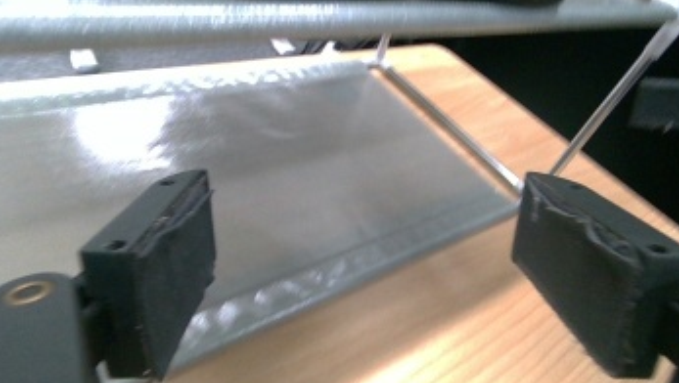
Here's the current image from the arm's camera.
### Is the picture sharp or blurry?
Blurry and soft

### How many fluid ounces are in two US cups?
16 fluid ounces

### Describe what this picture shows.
Two black gripper fingers reach toward a shiny grey, flat panel-like object on a light wood-grain surface, with a grey bar across the top and thin metal rods on the right.

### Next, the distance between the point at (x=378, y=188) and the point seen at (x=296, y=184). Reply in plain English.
My estimate is 7.4 cm.

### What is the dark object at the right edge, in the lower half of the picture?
A black gripper finger

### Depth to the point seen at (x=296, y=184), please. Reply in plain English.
The depth is 35.8 cm.

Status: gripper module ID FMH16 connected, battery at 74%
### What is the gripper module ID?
FMH16

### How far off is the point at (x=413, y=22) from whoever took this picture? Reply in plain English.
Approximately 16.0 cm.

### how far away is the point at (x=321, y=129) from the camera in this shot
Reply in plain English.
42.0 cm or so.

